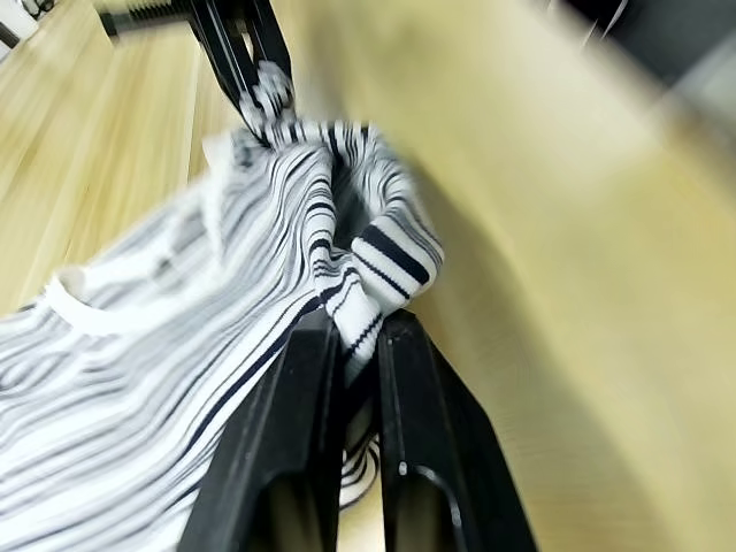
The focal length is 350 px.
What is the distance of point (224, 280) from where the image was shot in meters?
0.169

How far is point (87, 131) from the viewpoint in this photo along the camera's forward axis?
1.292ft

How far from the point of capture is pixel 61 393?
0.181 m

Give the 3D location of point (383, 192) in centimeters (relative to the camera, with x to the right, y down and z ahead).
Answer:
(0.4, -3.7, 12.4)

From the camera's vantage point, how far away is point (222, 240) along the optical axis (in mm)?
175

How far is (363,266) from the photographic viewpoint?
85 mm

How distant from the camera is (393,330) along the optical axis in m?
0.073

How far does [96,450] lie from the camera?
0.156 m

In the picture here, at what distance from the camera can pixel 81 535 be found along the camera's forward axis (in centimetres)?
13.7

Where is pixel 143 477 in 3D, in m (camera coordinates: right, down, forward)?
(-0.091, 0.073, 0.140)

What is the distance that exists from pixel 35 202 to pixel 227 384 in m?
0.387

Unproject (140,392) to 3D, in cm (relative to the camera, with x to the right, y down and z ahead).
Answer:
(-10.7, 4.5, 16.2)

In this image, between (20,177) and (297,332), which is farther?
(20,177)

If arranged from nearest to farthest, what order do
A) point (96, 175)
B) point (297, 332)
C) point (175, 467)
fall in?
point (297, 332), point (175, 467), point (96, 175)

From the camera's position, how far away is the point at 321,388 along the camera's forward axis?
2.42 inches

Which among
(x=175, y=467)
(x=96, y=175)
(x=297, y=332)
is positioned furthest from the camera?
(x=96, y=175)

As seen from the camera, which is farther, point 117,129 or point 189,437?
point 117,129

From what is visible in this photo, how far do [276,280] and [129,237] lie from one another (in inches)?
5.22

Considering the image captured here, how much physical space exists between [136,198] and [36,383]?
5.87 inches

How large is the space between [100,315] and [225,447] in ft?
0.612

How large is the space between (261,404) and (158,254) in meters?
0.173

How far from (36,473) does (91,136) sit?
1.224ft

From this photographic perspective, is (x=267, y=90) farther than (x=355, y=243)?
Yes
